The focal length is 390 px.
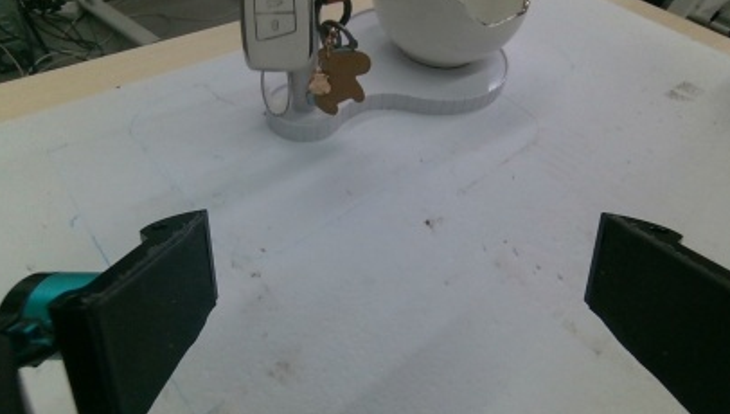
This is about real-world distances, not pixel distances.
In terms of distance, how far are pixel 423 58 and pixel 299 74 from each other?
4.99 inches

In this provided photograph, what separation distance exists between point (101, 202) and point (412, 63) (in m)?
0.269

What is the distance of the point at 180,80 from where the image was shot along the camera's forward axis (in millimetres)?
327

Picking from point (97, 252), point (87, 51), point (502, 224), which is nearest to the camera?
point (97, 252)

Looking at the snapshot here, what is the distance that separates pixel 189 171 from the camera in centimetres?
26.5

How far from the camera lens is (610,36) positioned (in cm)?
47.2

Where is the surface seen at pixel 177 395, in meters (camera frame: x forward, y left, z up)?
(0.181, 0.088, -0.088)

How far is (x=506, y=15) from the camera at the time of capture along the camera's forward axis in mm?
351

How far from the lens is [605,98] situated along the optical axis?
15.10 inches

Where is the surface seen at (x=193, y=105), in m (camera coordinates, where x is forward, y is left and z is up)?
(0.308, 0.137, 0.081)

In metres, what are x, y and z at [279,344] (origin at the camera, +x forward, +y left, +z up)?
(0.201, 0.044, -0.071)

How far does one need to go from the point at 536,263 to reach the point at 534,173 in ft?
0.275

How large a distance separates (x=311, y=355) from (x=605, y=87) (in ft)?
1.273

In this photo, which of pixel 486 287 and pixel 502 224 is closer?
pixel 486 287

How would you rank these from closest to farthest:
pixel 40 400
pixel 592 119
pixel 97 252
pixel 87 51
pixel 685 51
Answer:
pixel 40 400 → pixel 97 252 → pixel 592 119 → pixel 685 51 → pixel 87 51

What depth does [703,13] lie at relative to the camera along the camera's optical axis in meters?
1.707

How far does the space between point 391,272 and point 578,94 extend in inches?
11.21

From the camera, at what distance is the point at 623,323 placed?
85 mm

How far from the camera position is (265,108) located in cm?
31.4

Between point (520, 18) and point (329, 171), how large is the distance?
202 millimetres

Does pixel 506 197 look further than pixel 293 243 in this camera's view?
Yes

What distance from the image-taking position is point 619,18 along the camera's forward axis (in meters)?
0.508
